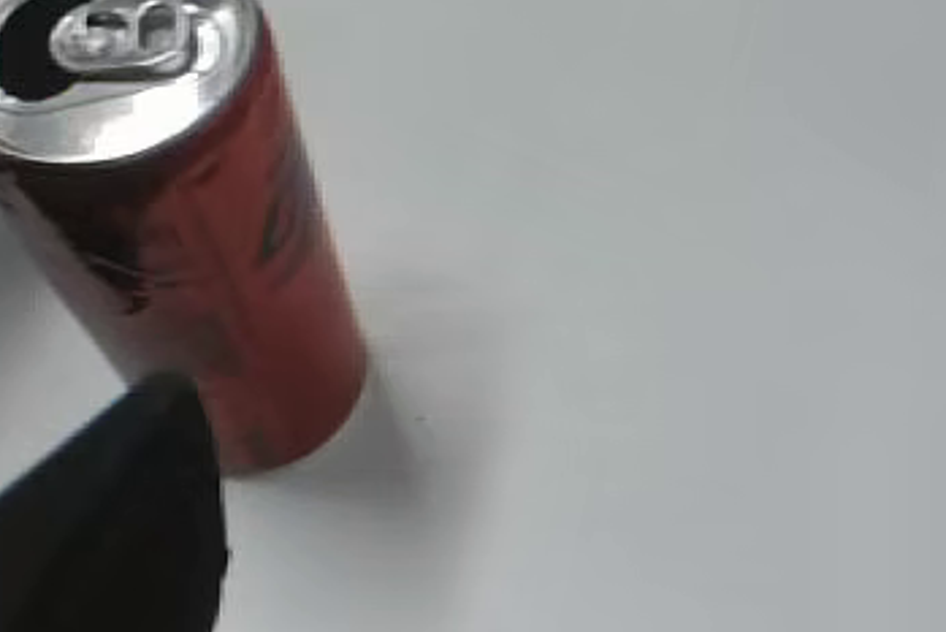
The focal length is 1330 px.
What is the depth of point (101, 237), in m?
0.230
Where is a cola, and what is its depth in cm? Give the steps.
Pixel: (180, 207)
Endpoints: (43, 271), (295, 117)
Span in pixels = √((295 − 43)² + (271 − 117)²) = 295 px
Actual span ≈ 5.3 cm
Distance from the camera = focal length × actual span / span in pixels = 1330 × 5.3 / 295 = 23.9 cm
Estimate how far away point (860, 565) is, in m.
0.319
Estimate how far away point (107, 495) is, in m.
0.094
